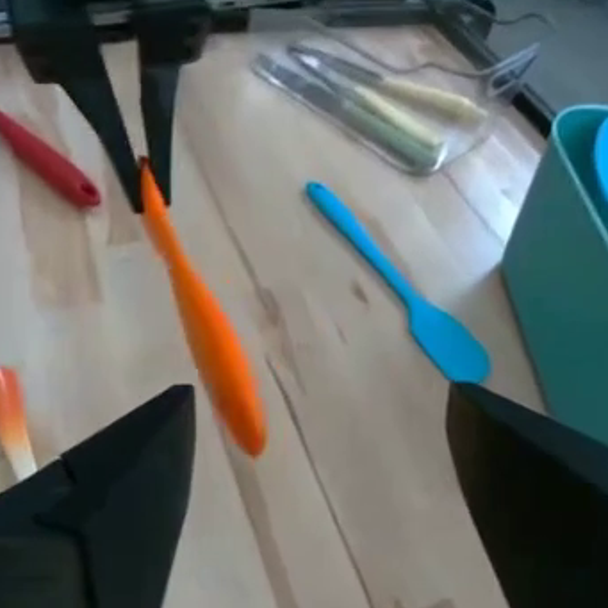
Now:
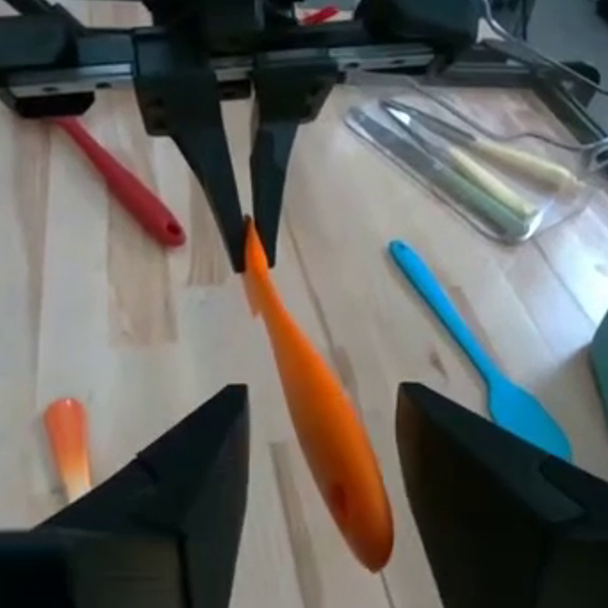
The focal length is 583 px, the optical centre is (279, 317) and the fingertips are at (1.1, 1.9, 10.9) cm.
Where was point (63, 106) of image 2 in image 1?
out of view
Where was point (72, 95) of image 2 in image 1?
out of view
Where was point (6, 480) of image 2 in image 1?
out of view
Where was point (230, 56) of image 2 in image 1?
[107, 0]
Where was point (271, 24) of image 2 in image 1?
out of view
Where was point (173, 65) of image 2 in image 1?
[50, 10]
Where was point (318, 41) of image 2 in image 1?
out of view
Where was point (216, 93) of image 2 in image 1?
[96, 37]
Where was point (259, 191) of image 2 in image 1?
[150, 133]
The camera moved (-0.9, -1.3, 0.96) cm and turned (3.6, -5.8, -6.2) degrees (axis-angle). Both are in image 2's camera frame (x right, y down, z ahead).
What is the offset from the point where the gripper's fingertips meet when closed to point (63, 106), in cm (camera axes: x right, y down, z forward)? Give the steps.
In image 1: out of view, so can't triangulate
Estimated depth ≈ 25.1 cm
Right of the camera ≈ -9.4 cm
Down from the camera ≈ -9.2 cm
Offset = (right, down, depth) - fingertips = (-9.4, -9.2, 25.1) - (1.1, 1.9, 10.9) = (-10.5, -11.1, 14.2) cm
Between the fingers? no
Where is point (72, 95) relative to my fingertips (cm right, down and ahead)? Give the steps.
In image 1: out of view, so can't triangulate
Estimated depth ≈ 24.5 cm
Right of the camera = (x - centre x) × depth / focal length = (72 - 279) × 24.5 / 583 = -8.7 cm
Down from the camera = (y - centre y) × depth / focal length = (95 - 317) × 24.5 / 583 = -9.3 cm
Offset = (right, down, depth) - fingertips = (-8.7, -9.3, 24.5) - (1.1, 1.9, 10.9) = (-9.8, -11.2, 13.6) cm
Between the fingers? no
